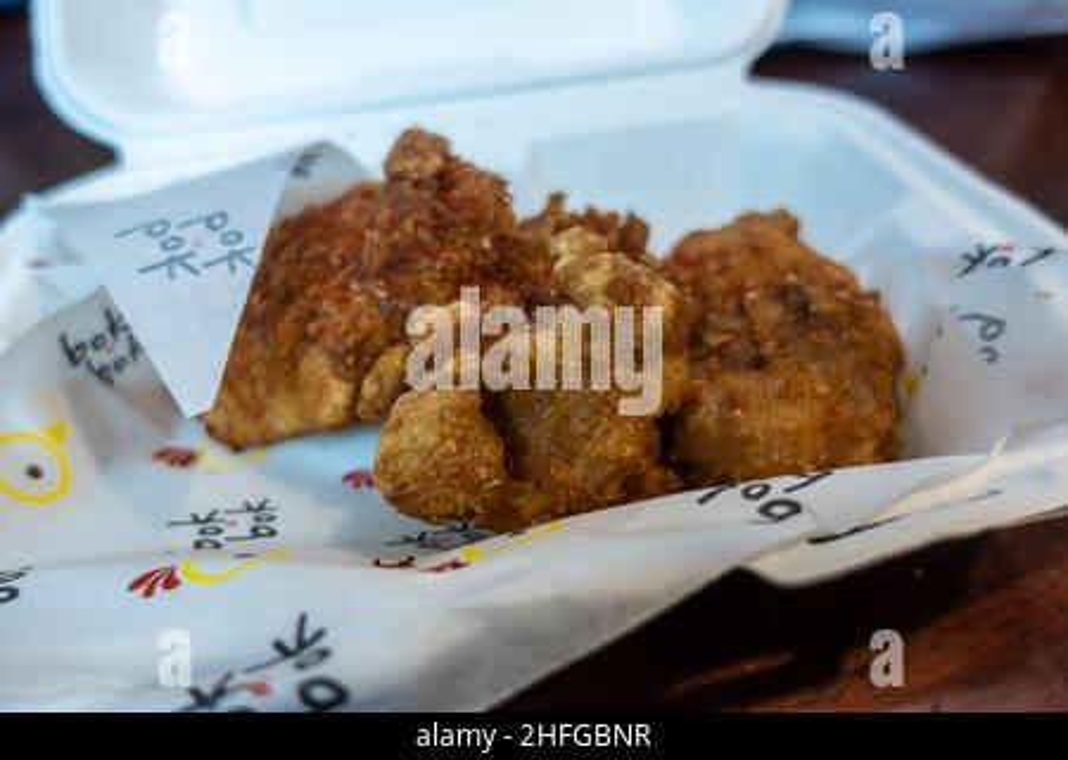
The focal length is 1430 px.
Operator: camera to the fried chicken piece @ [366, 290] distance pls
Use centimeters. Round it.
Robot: 33 centimeters
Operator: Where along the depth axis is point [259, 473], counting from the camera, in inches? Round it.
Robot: 14 inches
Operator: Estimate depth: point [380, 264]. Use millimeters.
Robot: 331 millimeters
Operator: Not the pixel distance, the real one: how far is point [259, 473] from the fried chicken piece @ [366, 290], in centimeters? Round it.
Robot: 5 centimeters
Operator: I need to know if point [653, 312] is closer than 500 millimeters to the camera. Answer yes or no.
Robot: yes
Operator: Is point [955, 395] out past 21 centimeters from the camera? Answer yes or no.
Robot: yes
